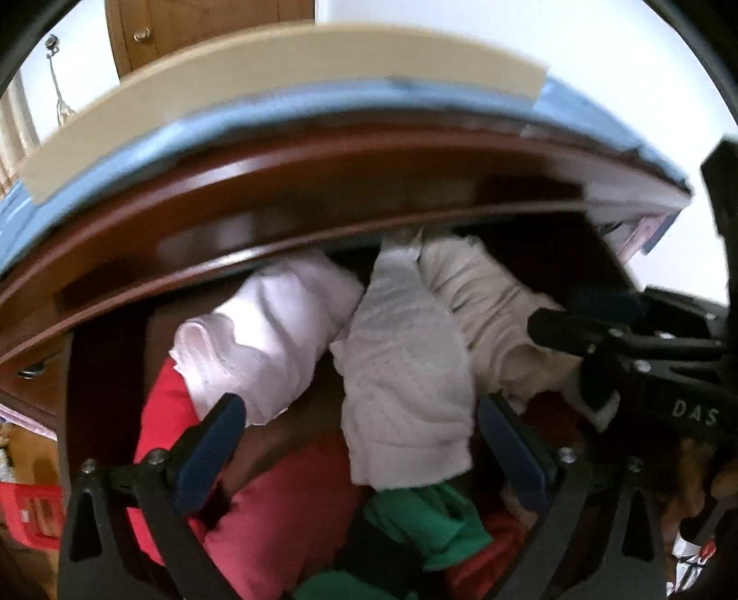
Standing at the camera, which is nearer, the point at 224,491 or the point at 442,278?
the point at 224,491

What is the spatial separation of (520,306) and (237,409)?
0.572ft

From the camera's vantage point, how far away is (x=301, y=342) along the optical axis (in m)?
0.170

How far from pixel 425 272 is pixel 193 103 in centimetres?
19.2

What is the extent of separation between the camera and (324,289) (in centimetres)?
19.2

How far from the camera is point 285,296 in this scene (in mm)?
175

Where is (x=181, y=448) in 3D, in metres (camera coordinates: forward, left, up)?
(0.066, 0.055, -0.041)

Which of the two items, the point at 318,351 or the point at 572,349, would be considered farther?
the point at 318,351

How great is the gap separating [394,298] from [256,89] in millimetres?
146

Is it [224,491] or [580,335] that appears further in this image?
[224,491]

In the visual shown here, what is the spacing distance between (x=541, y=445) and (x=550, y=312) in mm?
84

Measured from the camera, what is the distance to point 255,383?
14.2 centimetres

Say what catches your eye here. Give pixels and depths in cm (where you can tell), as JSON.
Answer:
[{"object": "white dotted roll", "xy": [406, 397]}, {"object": "open drawer", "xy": [111, 369]}, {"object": "red roll", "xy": [162, 415]}, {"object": "pale pink roll", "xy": [271, 342], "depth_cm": 15.7}]

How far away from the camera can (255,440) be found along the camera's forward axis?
15.8 cm

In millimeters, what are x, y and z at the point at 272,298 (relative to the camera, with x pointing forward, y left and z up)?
(172, 56, 11)

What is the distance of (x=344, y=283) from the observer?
0.197m

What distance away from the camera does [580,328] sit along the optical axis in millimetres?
101

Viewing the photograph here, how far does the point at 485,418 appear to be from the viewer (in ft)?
0.325
